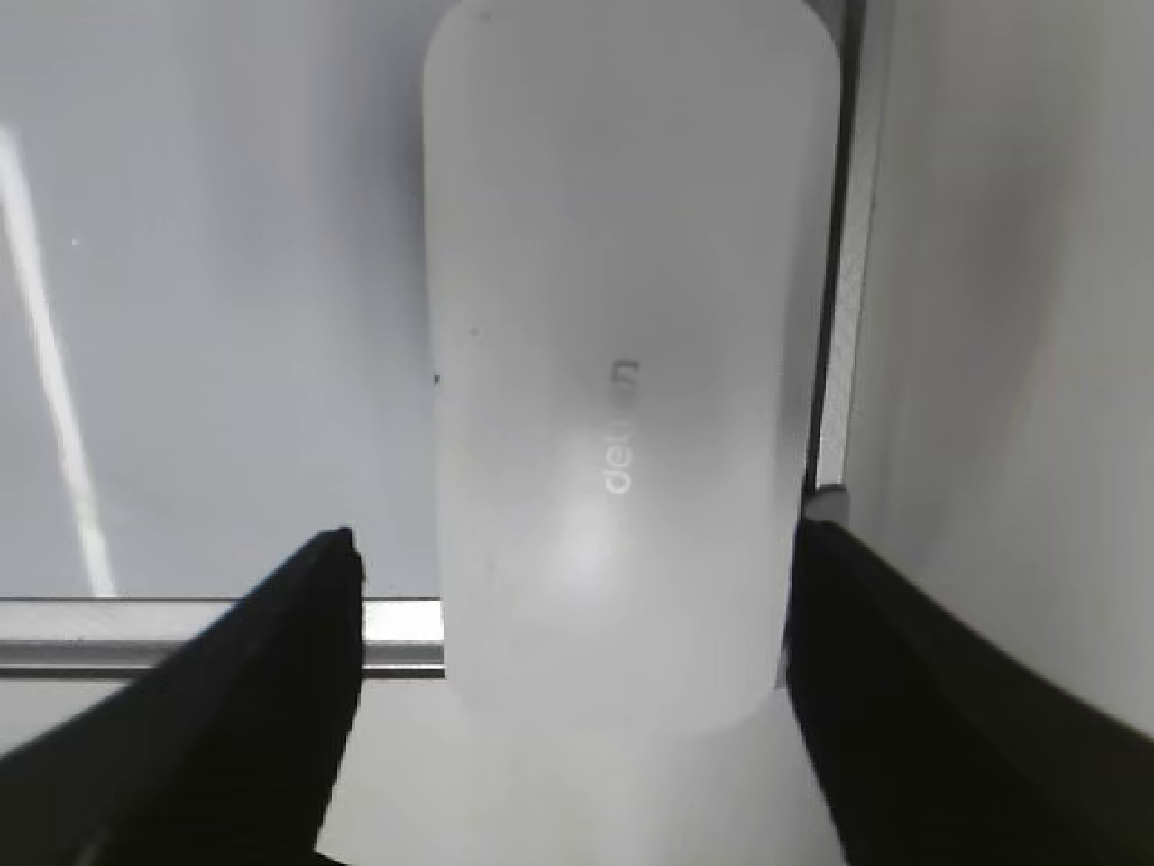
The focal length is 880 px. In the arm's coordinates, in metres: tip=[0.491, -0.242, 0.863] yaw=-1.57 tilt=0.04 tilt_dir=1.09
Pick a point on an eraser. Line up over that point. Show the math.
Eraser: pixel (613, 361)
Going straight down, the gripper lands at: (576, 458)
Error right in the image ≈ 0.007 m
Error up in the image ≈ 0.017 m
Image right, in the arm's axes = (cos(yaw), sin(yaw)) = (cos(-1.57), sin(-1.57)) = (0.001, -1.000)
Image up, in the arm's axes = (-sin(yaw), cos(yaw)) = (1.000, 0.001)
Move = error right × image right + error up × image up = 0.007 × (0.001, -1.000) + 0.017 × (1.000, 0.001) = (0.017, -0.007) m
Goal = tip + move = (0.491, -0.242) + (0.017, -0.007) = (0.508, -0.249) m
Length of the move = √(0.017² + (-0.007)²) = 0.018 m
Lined up already (within 0.02 m)? 0.018 < 0.02, so yes
